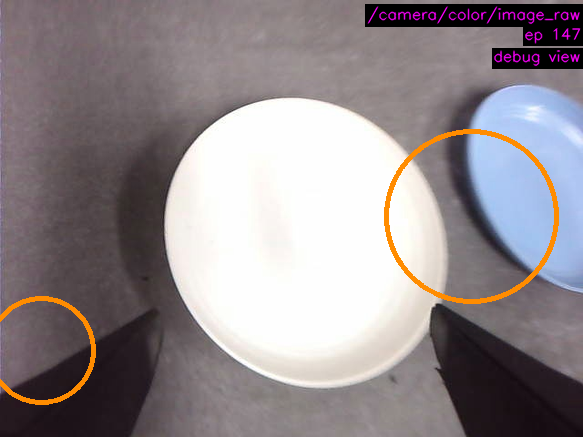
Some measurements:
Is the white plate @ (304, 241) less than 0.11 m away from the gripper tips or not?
no
